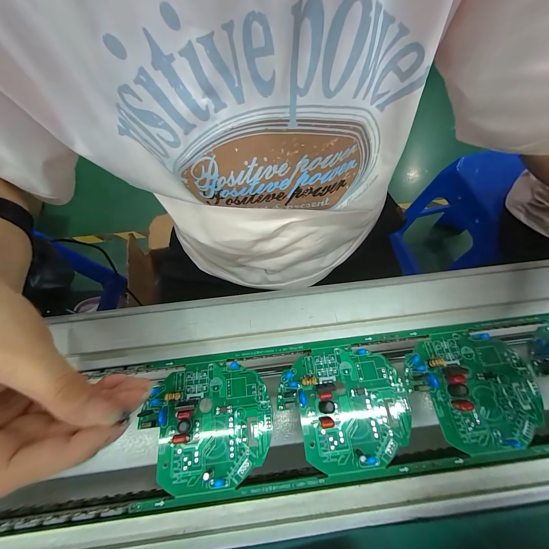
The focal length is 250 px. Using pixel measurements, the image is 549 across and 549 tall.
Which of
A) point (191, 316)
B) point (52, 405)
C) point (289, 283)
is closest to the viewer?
point (52, 405)

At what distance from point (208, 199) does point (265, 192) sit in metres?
0.058

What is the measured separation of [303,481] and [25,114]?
33.2cm

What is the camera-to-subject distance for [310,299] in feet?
0.718

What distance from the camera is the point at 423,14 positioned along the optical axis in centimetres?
13.9

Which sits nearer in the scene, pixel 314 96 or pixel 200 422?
pixel 314 96

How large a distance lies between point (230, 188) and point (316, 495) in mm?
234

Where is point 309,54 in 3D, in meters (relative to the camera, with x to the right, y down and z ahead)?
(0.020, -0.125, 0.140)

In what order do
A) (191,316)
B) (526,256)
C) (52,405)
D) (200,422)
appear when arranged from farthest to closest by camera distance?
(526,256)
(191,316)
(200,422)
(52,405)

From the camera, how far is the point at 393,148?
20.2cm

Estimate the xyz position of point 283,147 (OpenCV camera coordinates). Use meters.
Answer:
(0.006, -0.093, 0.182)

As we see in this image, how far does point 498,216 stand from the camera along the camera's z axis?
593 mm

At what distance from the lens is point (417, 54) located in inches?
5.97

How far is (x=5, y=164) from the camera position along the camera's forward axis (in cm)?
22.0

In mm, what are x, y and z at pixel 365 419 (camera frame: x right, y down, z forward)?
(68, 109, 187)

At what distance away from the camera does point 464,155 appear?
2.204 ft

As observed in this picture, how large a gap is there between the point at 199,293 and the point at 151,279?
1.543ft

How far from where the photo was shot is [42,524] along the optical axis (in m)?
0.164

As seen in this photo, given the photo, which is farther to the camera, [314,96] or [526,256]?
[526,256]

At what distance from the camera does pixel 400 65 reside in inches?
6.32

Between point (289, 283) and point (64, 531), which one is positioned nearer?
point (64, 531)

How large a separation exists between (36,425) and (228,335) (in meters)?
0.118

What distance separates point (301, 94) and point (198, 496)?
0.271 metres
